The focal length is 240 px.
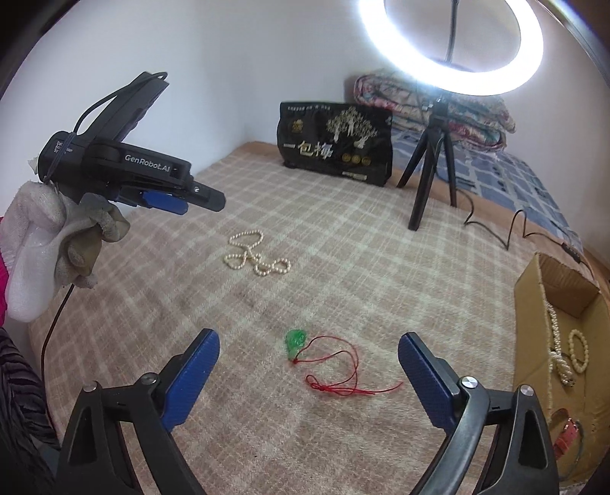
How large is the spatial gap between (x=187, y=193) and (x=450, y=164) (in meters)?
0.368

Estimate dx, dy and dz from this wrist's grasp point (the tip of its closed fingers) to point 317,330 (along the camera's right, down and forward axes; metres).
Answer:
(0.009, 0.022, 0.075)

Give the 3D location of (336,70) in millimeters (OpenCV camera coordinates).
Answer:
(131, -832, 747)

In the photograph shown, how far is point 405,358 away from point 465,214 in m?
0.354

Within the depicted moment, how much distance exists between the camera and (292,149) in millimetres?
441

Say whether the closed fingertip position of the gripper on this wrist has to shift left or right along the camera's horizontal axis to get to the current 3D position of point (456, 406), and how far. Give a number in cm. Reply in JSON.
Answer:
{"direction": "right", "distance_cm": 4.9}

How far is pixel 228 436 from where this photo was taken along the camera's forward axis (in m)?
0.137

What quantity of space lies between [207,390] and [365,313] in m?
0.158

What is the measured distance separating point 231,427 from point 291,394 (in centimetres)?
5.6

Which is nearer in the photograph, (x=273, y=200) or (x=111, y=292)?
(x=111, y=292)

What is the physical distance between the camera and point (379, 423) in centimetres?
14.1

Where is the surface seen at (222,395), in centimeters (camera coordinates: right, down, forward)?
(-6.9, 10.8, 16.2)

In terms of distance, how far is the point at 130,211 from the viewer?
1.273ft

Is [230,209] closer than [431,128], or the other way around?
[431,128]

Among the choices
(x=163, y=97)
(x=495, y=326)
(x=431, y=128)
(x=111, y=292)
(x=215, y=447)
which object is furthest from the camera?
(x=163, y=97)

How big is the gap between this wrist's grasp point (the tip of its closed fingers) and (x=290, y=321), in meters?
0.086

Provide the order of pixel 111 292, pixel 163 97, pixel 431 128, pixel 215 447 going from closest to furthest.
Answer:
pixel 215 447 < pixel 111 292 < pixel 431 128 < pixel 163 97

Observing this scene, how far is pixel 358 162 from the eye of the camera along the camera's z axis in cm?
39.2

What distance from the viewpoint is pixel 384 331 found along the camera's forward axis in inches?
7.83

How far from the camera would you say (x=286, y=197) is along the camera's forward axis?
37.7 cm

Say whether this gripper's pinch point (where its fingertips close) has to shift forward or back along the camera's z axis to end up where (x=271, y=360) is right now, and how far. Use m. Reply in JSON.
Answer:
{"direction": "forward", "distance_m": 0.055}

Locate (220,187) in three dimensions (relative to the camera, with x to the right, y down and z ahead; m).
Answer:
(-0.165, -0.149, 0.417)

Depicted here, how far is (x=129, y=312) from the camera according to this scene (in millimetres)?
219

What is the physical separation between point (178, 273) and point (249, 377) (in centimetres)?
16.3

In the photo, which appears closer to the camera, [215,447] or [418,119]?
[215,447]

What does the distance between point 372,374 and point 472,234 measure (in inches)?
10.77

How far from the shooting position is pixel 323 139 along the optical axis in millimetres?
401
